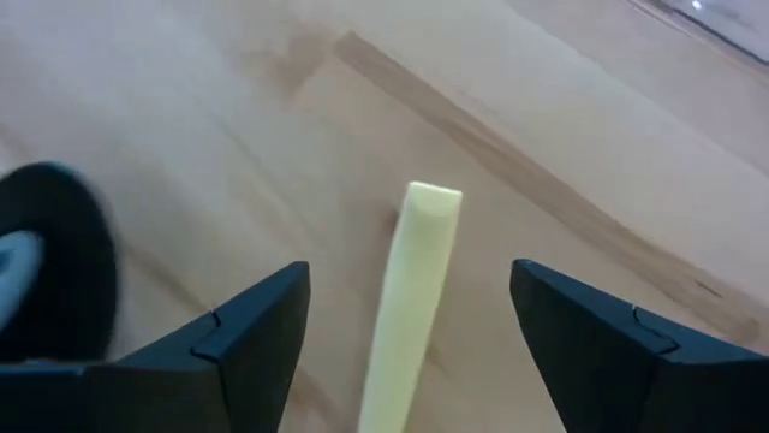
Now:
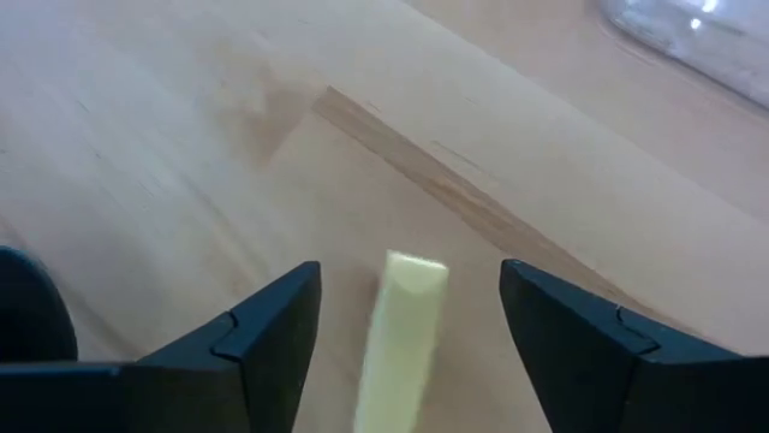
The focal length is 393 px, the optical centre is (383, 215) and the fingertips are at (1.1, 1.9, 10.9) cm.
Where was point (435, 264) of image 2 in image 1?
[451, 190]
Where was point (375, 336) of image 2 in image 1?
[396, 258]
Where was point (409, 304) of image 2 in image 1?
[426, 227]
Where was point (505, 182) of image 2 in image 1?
[520, 128]
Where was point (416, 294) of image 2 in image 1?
[434, 218]
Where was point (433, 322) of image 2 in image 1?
[448, 246]
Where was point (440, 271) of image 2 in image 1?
[455, 197]
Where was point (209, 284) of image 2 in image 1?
[240, 220]
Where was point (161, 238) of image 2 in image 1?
[193, 176]
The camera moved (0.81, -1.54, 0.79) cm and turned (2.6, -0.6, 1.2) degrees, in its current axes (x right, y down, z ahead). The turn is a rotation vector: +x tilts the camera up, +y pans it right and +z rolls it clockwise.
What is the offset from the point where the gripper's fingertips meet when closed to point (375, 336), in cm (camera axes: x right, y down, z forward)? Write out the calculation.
Same point in image 1: (396, 258)
Lens distortion: small
Without the rotation = (396, 258) rotated by (-2.6, 0.6, -1.2) degrees = (401, 276)
Shift in y = 276 - 336 = -60 px
Pixels from centre = 276 - 215 = 61 px
Depth = (focal length · move down - pixels from centre · move ahead) / shift = (393 · (-1.54) - 61 · 0.79) / (-60) = (-605.22 - 48.19) / (-60) = -653.41 / (-60) = 10.9 cm
Right of the camera = (x - centre x) · depth / focal length = (375 - 383) · 10.9 / 393 = -0.2 cm
Down from the camera = (y - centre y) · depth / focal length = (336 - 215) · 10.9 / 393 = 3.4 cm
Offset = (right, down, depth) - fingertips = (-0.2, 3.4, 10.9) - (1.1, 1.9, 10.9) = (-1.3, 1.5, 0.0) cm
Would closing now pinch that exact spot? maybe
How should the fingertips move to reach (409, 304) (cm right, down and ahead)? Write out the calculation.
Same point in image 1: (426, 227)
Lens distortion: small
Without the rotation = (426, 227) rotated by (-2.6, 0.6, -1.2) degrees = (431, 244)
Shift in y = 244 - 304 = -60 px
Pixels from centre = 244 - 215 = 29 px
Depth = (focal length · move down - pixels from centre · move ahead) / shift = (393 · (-1.54) - 29 · 0.79) / (-60) = (-605.22 - 22.91) / (-60) = -628.13 / (-60) = 10.5 cm
Right of the camera = (x - centre x) · depth / focal length = (409 - 383) · 10.5 / 393 = 0.7 cm
Down from the camera = (y - centre y) · depth / focal length = (304 - 215) · 10.5 / 393 = 2.4 cm
Offset = (right, down, depth) - fingertips = (0.7, 2.4, 10.5) - (1.1, 1.9, 10.9) = (-0.4, 0.5, -0.4) cm
Would closing now pinch that exact spot? yes
